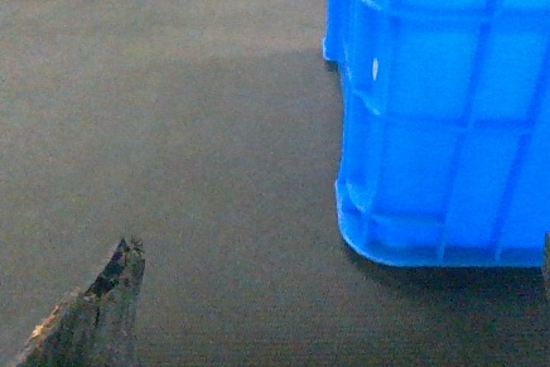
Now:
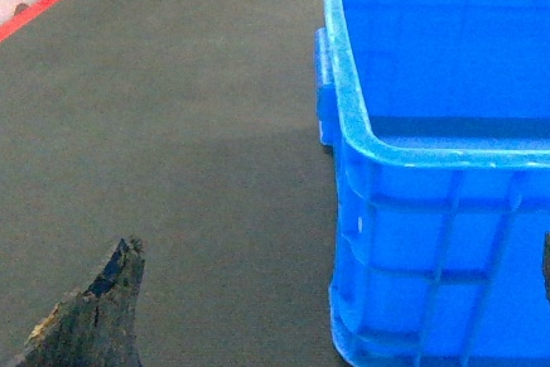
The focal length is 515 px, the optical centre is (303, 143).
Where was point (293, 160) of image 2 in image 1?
[293, 77]
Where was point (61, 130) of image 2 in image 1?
[39, 51]
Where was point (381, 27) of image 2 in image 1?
out of view
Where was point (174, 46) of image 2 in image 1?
out of view
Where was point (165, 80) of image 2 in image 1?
[156, 12]
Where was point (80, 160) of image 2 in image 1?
[58, 76]
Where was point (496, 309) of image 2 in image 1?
[538, 176]
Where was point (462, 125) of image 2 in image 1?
hidden
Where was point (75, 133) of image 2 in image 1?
[54, 54]
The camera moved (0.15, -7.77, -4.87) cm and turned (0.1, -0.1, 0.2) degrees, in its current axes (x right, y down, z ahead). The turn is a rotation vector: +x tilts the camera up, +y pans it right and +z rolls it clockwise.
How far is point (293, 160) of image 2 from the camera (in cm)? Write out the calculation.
Same point in image 1: (293, 77)
Lens distortion: small
With the camera's turn undone = (293, 77) rotated by (-0.1, 0.1, -0.2) degrees = (294, 78)
Shift in y = 78 - 160 = -82 px
Pixels from centre = 78 - 143 = -65 px
Depth = (focal length · move down - pixels from centre · move ahead) / shift = (515 · (-7.77) - (-65) · (-4.87)) / (-82) = (-4001.55 - 316.55) / (-82) = -4318.1 / (-82) = 52.7 cm
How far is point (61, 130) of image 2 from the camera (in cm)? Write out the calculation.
Same point in image 1: (39, 51)
Lens distortion: small
With the camera's turn undone = (39, 51) rotated by (-0.1, 0.1, -0.2) degrees = (40, 53)
Shift in y = 53 - 130 = -77 px
Pixels from centre = 53 - 143 = -90 px
Depth = (focal length · move down - pixels from centre · move ahead) / shift = (515 · (-7.77) - (-90) · (-4.87)) / (-77) = (-4001.55 - 438.3) / (-77) = -4439.85 / (-77) = 57.7 cm
